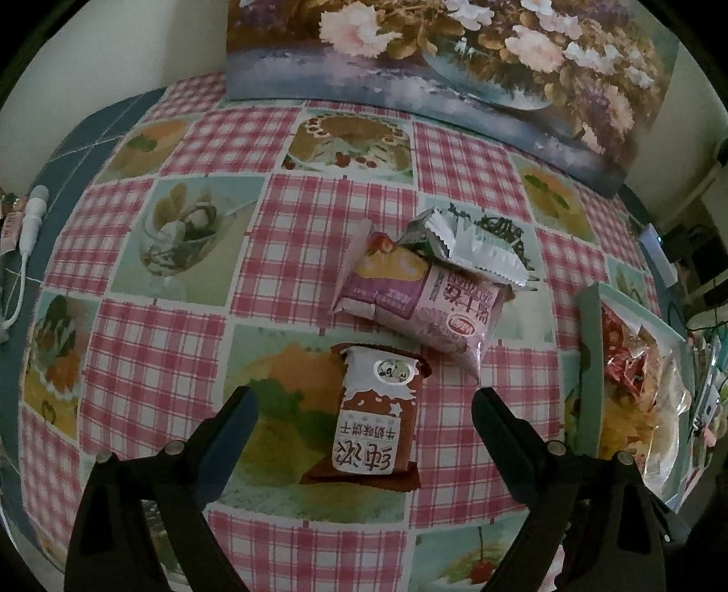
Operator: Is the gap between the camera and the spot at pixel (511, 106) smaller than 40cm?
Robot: yep
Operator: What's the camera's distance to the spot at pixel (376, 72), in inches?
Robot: 8.7in
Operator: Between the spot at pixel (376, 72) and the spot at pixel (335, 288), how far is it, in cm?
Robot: 25.4cm
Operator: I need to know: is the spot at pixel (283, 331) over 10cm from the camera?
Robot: yep
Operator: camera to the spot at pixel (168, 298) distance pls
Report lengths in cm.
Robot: 15.7cm
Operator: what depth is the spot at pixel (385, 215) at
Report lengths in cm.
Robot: 20.1cm
